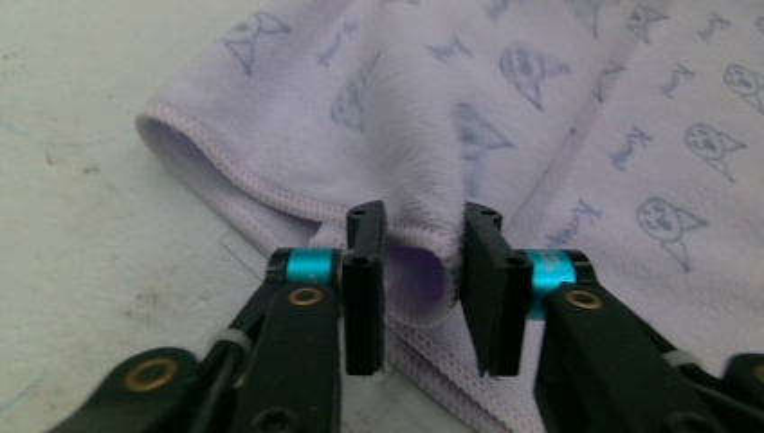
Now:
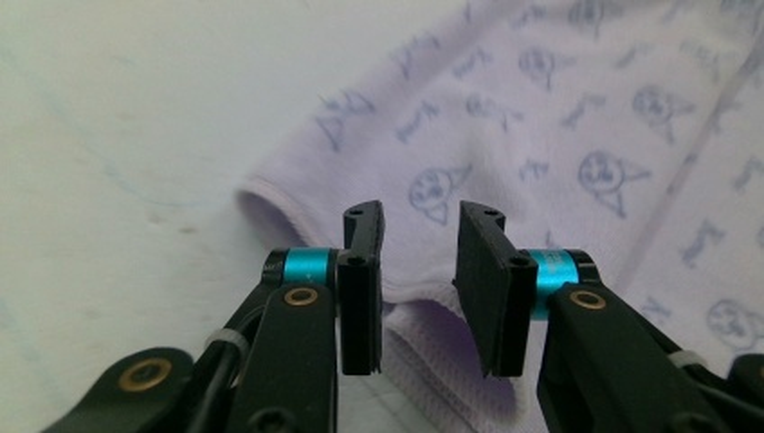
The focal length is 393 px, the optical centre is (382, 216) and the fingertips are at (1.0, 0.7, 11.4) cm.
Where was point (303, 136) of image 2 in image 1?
[210, 59]
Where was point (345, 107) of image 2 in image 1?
[256, 29]
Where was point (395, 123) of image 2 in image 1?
[315, 46]
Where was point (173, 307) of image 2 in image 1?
[76, 248]
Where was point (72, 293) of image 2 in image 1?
out of view
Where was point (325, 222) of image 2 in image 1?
[242, 151]
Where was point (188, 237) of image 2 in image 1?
[90, 176]
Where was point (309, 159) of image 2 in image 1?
[217, 83]
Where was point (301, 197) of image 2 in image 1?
[211, 123]
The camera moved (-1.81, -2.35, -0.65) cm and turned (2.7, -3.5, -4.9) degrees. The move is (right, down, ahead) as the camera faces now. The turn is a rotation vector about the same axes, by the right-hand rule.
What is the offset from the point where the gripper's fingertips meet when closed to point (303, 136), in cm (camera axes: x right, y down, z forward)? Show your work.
Match in image 1: (210, 59)
Lens distortion: small
Corrected for the turn = (210, 59) rotated by (-2.7, 3.5, 4.9) degrees = (253, 71)
Parallax in y = 71 - 136 = -65 px
Pixels from centre = 71 - 216 = -145 px
Depth = (focal length · move down - pixels from centre · move ahead) / parallax = (393 · (-2.35) - (-145) · (-0.65)) / (-65) = (-923.55 - 94.25) / (-65) = -1017.8 / (-65) = 15.7 cm
Right of the camera = (x - centre x) · depth / focal length = (303 - 382) · 15.7 / 393 = -3.2 cm
Down from the camera = (y - centre y) · depth / focal length = (136 - 216) · 15.7 / 393 = -3.2 cm
From the fingertips = (right, down, depth) - fingertips = (-3.2, -3.2, 15.7) - (1.0, 0.7, 11.4) = (-4.2, -3.9, 4.3) cm
Between the fingers? no
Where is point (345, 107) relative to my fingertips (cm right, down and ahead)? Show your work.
Match in image 1: (256, 29)
Lens distortion: small
Corrected for the turn = (256, 29) rotated by (-2.7, 3.5, 4.9) degrees = (299, 45)
Parallax in y = 45 - 107 = -62 px
Pixels from centre = 45 - 216 = -171 px
Depth = (focal length · move down - pixels from centre · move ahead) / parallax = (393 · (-2.35) - (-171) · (-0.65)) / (-62) = (-923.55 - 111.15) / (-62) = -1034.7 / (-62) = 16.7 cm
Right of the camera = (x - centre x) · depth / focal length = (345 - 382) · 16.7 / 393 = -1.6 cm
Down from the camera = (y - centre y) · depth / focal length = (107 - 216) · 16.7 / 393 = -4.6 cm
From the fingertips = (right, down, depth) - fingertips = (-1.6, -4.6, 16.7) - (1.0, 0.7, 11.4) = (-2.6, -5.3, 5.3) cm
Between the fingers? no
